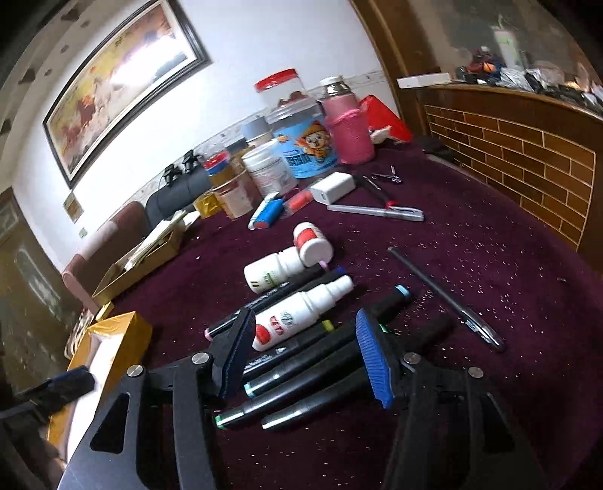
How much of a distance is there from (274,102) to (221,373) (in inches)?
16.65

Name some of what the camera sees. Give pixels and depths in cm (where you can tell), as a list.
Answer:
- framed painting (124, 83)
- black pen (449, 297): 15.0 cm
- white spray bottle (302, 313): 18.1 cm

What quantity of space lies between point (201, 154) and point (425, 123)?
5.062 ft

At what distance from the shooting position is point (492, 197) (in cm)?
17.4

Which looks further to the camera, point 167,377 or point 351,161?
point 351,161

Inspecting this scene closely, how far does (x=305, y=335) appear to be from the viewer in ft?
0.568

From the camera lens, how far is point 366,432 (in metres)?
0.109

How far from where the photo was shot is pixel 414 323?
6.10 inches

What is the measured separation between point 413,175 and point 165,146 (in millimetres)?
1836

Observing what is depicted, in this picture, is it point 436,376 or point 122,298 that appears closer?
point 436,376

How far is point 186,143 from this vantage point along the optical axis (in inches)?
57.24

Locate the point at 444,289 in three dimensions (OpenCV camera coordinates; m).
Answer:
(0.112, 0.027, 0.158)

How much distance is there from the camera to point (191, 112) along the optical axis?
1325 mm

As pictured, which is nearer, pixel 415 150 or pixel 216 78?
pixel 415 150

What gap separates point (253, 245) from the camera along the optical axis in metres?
0.350

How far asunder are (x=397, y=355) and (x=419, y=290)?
11.8 centimetres

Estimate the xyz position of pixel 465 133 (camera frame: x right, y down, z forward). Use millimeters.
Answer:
(687, -517, 701)

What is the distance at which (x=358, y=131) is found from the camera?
384 mm
